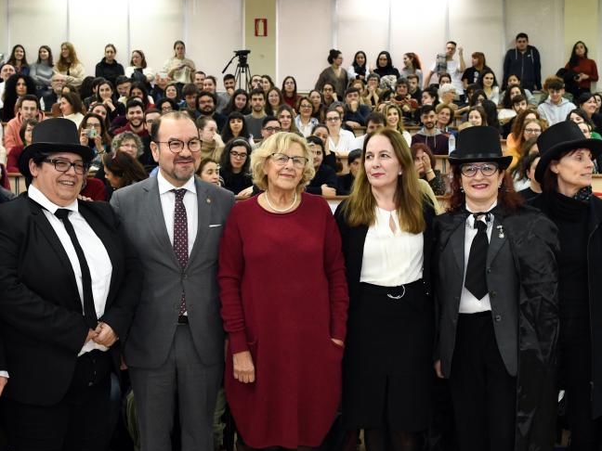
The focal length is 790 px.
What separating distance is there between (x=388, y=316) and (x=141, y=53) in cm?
1208

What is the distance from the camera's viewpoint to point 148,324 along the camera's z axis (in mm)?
3122

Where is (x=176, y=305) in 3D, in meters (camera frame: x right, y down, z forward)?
(-0.49, 0.32, 3.11)

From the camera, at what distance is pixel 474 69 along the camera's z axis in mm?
14430

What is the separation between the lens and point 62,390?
9.38ft

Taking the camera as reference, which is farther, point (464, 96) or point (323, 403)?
point (464, 96)

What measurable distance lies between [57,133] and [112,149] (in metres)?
3.03

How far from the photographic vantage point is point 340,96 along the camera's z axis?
44.2 ft

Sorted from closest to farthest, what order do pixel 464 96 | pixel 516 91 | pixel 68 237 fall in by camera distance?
pixel 68 237
pixel 516 91
pixel 464 96

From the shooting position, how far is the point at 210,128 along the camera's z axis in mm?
7044

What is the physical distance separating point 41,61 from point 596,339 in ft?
41.5

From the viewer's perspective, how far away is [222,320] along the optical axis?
319 cm

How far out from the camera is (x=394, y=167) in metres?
3.25

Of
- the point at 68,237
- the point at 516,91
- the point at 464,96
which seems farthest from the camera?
the point at 464,96

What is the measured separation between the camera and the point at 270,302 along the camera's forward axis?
309 cm

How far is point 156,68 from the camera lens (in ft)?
51.3

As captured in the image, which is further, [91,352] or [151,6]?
[151,6]

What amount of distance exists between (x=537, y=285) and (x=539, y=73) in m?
12.8

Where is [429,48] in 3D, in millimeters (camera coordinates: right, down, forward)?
(2632, -3620, 16128)

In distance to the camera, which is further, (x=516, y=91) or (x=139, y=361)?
(x=516, y=91)

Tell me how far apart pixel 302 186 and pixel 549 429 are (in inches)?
54.4

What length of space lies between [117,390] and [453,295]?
1.70 metres

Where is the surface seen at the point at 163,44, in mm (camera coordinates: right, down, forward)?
(-2747, -3641, 15795)
